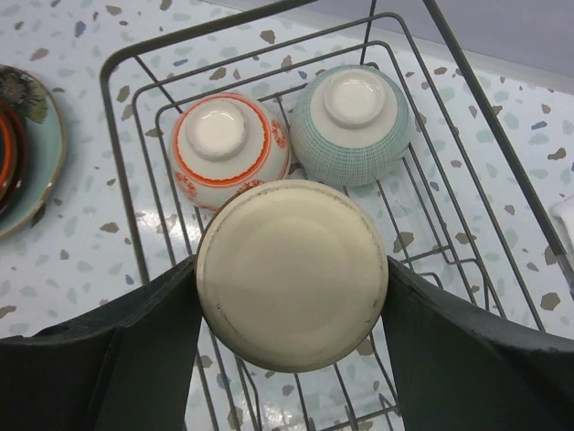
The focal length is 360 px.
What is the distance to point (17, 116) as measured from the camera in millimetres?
366

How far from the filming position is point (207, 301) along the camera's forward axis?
11.5cm

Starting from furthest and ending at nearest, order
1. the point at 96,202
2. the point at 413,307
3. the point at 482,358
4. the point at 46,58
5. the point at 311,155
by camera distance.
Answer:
the point at 46,58, the point at 96,202, the point at 311,155, the point at 413,307, the point at 482,358

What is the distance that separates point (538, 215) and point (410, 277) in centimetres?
16.4

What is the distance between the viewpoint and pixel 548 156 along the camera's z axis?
0.344m

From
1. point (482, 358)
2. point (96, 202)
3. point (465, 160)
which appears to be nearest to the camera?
point (482, 358)

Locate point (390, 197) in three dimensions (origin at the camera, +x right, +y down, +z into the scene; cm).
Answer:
(10.1, -1.8, 34.7)

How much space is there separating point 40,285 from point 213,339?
0.181m

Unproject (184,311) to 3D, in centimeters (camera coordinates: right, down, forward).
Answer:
(-3.3, 3.1, 11.7)

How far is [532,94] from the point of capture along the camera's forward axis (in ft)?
1.178

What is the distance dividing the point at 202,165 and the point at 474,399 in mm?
256

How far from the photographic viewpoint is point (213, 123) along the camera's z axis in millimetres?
284

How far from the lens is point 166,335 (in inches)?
3.97

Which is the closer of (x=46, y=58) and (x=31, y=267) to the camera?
(x=31, y=267)

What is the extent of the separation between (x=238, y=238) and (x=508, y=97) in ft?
1.201

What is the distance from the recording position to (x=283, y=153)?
31.3cm

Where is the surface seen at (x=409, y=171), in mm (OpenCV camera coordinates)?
(111, -40, 326)

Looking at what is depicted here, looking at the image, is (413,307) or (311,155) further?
(311,155)

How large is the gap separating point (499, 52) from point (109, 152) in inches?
16.54

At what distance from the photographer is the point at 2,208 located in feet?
1.114

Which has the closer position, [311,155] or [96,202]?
[311,155]

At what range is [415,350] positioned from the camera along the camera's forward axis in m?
0.101

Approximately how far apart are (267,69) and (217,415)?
1.129 feet
